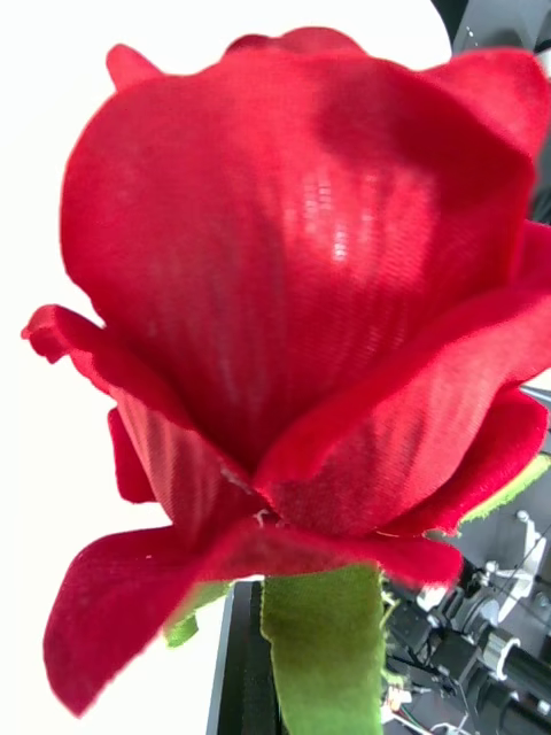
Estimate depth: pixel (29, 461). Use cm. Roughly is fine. 21 cm from the camera.
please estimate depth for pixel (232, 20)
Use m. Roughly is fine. About 0.23 m from the camera.
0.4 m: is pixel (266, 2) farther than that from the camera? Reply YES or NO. NO
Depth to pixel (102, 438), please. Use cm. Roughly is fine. About 22 cm from the camera.
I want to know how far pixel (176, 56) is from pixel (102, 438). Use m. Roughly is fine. About 0.19 m apart.
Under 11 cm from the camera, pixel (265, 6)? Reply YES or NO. NO
